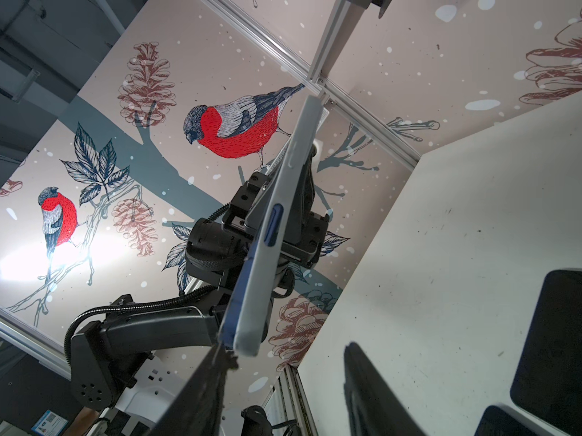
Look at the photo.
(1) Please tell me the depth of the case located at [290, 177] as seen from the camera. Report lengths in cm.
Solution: 12.9 centimetres.
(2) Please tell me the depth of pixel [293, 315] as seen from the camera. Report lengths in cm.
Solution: 76.3 centimetres.
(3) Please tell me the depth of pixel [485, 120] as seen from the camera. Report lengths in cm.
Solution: 56.4 centimetres.
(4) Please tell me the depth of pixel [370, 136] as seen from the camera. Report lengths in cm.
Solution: 81.1 centimetres.
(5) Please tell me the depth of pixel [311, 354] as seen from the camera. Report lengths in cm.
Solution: 66.2 centimetres.
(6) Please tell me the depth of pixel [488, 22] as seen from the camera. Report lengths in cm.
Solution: 42.1 centimetres.
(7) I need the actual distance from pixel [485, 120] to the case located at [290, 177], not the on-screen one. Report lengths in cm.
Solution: 64.7 centimetres.
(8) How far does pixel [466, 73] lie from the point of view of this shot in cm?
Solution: 50.9 centimetres.
